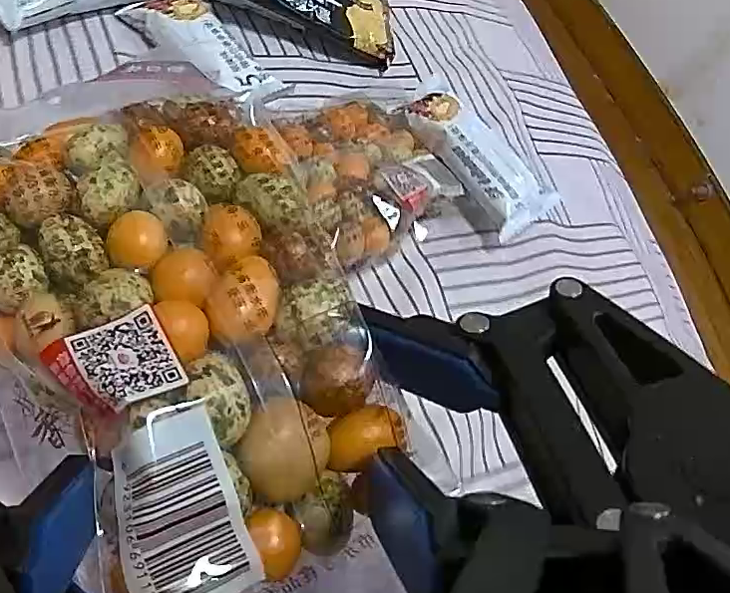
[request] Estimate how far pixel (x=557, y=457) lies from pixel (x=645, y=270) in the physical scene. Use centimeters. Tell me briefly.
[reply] The distance of pixel (x=645, y=270) from pixel (x=557, y=457) is about 32.3 centimeters.
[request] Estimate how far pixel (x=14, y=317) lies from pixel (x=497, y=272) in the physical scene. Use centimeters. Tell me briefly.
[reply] The distance of pixel (x=497, y=272) from pixel (x=14, y=317) is about 28.2 centimeters.
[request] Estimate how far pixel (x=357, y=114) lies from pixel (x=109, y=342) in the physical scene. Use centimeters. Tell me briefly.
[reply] The distance of pixel (x=109, y=342) from pixel (x=357, y=114) is about 25.6 centimeters.
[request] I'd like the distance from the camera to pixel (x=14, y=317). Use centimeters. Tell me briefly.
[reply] Seen from the camera, pixel (x=14, y=317) lies at a depth of 17.3 centimeters.
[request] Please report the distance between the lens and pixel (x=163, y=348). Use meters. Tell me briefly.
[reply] The range from the camera to pixel (x=163, y=348) is 0.175 meters.
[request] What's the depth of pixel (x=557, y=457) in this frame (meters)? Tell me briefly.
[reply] In this image, the depth of pixel (x=557, y=457) is roughly 0.204 meters.
